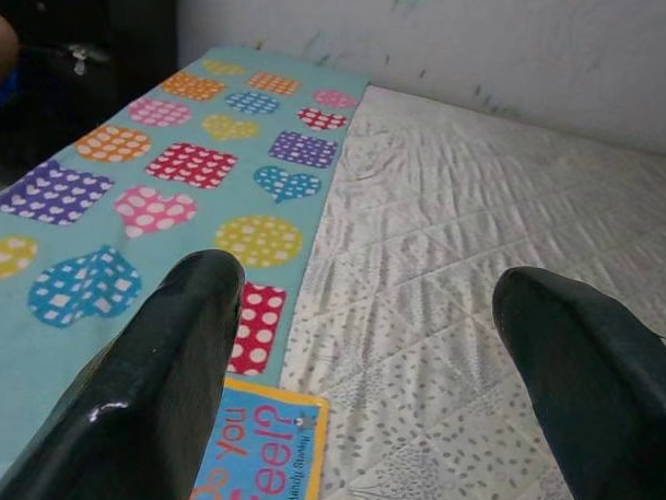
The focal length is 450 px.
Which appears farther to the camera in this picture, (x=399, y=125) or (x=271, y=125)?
(x=399, y=125)

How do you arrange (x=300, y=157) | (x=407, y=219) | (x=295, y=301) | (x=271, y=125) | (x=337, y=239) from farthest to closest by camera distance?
(x=271, y=125), (x=300, y=157), (x=407, y=219), (x=337, y=239), (x=295, y=301)

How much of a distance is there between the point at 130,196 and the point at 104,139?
19.2cm

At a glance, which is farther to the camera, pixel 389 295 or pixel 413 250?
pixel 413 250

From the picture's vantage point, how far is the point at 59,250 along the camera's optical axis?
1.906 ft

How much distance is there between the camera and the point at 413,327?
0.583m

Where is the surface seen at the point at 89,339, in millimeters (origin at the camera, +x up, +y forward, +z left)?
(-96, 476, 260)

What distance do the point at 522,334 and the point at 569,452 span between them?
0.024 meters

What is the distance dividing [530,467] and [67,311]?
1.739 feet

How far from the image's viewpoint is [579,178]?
1.120 meters

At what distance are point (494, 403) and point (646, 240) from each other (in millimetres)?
658

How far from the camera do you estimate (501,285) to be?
102mm

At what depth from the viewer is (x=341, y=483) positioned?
1.344ft

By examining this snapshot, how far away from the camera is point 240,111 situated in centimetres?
102.5

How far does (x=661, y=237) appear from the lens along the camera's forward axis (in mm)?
940

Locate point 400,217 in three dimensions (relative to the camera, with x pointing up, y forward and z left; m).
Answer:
(0.058, 0.800, -0.123)

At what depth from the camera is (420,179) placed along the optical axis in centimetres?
93.0

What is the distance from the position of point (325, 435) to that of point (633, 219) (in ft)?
3.006

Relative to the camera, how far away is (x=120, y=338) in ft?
0.218

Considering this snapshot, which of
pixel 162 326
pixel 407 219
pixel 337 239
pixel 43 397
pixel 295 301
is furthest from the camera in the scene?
pixel 407 219

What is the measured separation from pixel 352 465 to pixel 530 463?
0.191m

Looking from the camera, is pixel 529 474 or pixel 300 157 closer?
pixel 529 474

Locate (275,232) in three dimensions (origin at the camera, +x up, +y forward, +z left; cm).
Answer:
(2.7, 69.8, 9.0)
